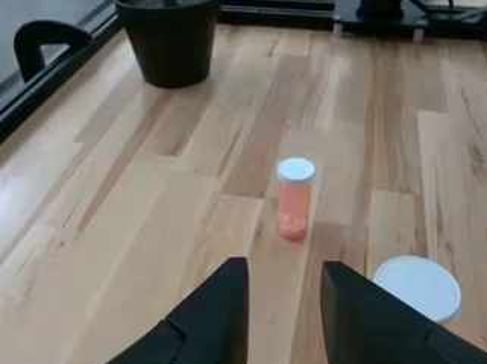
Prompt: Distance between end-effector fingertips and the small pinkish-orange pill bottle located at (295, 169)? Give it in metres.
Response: The gap is 0.243 m.

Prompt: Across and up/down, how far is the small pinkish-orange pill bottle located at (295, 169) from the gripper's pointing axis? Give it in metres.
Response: You'd move 0.023 m to the right and 0.042 m down.

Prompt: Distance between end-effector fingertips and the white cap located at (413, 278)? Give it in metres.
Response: The gap is 0.175 m.

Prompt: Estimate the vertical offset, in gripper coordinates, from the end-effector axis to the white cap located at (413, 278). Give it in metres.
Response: For the arm to point straight at the white cap located at (413, 278), its up/down shift in the gripper's frame is 0.073 m down.

